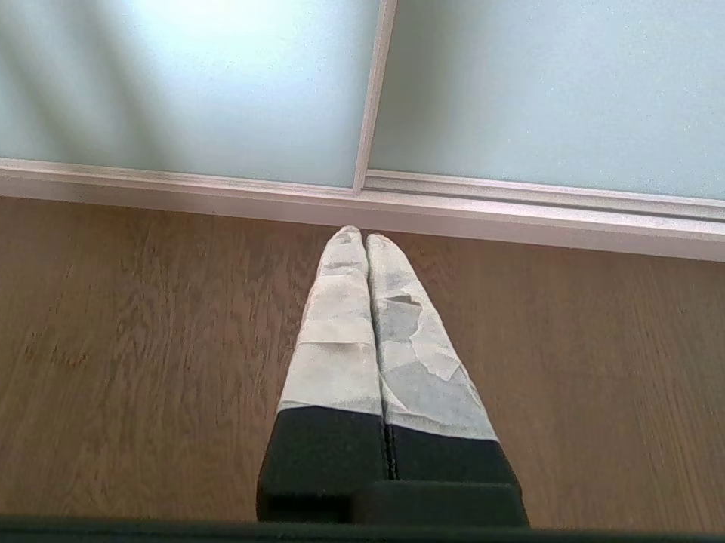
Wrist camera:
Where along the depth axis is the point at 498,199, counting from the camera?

779 millimeters

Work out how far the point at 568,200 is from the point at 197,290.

592 millimeters

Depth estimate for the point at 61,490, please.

591 millimeters

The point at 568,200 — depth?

783 millimeters

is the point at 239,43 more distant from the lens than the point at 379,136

no

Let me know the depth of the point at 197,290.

733 millimeters

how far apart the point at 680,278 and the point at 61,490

986 millimeters

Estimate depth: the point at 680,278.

847 millimeters

